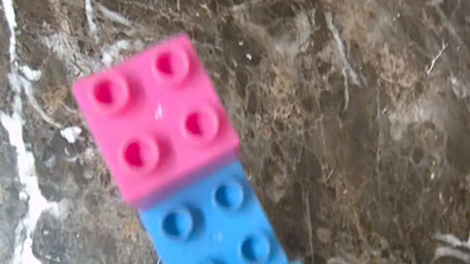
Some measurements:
Q: Planning a pinch grasp on the pink brick: how wide is it?
A: Approx. 0.031 m
Q: please estimate depth for the pink brick
A: Approx. 0.118 m
